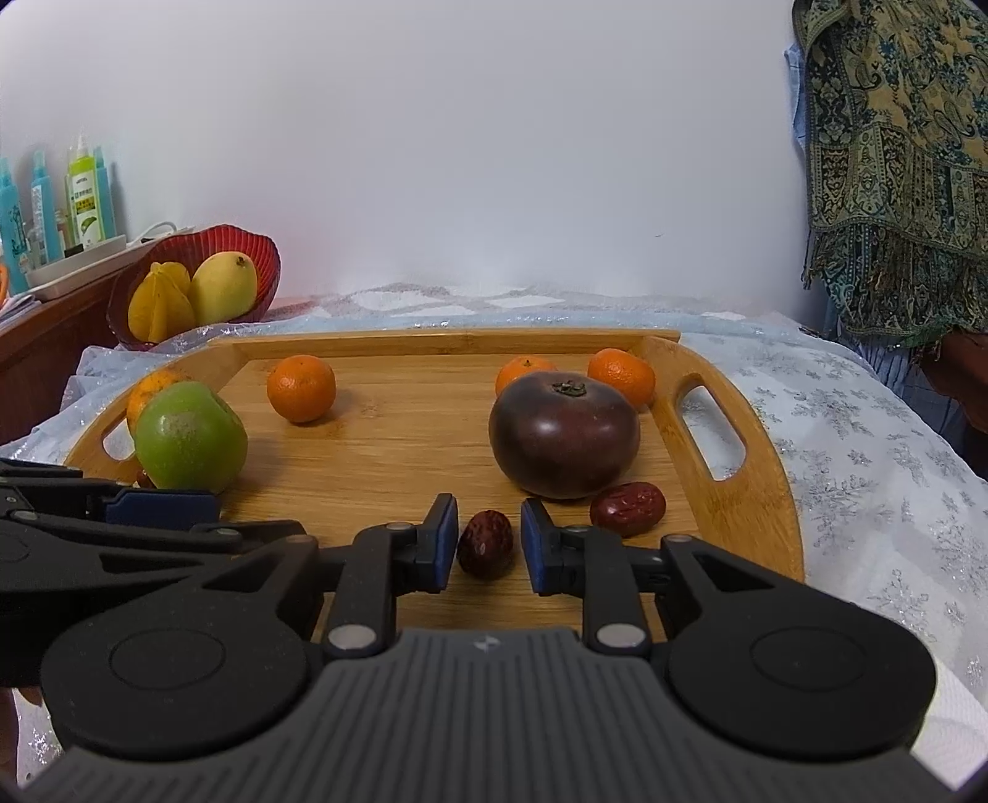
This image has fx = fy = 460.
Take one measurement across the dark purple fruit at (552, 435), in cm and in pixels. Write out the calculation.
Actual size ≈ 6.4 cm
Edge pixels: (488, 435), (639, 435)
Apparent size = 639 − 488 = 151 px
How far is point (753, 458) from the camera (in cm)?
17.3
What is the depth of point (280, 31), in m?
0.458
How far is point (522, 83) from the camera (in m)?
0.494
